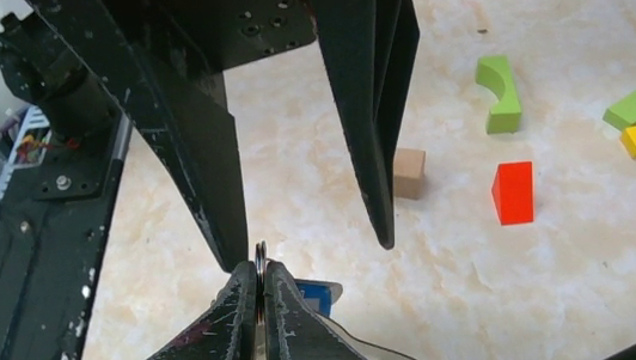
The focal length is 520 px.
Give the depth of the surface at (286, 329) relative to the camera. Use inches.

3.7 in

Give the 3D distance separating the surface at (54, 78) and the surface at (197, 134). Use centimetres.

34.8 cm

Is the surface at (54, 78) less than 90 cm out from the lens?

Yes

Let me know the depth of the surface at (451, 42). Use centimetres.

56.1 cm

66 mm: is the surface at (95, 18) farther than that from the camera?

Yes

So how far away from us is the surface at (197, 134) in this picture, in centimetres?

15.7 cm

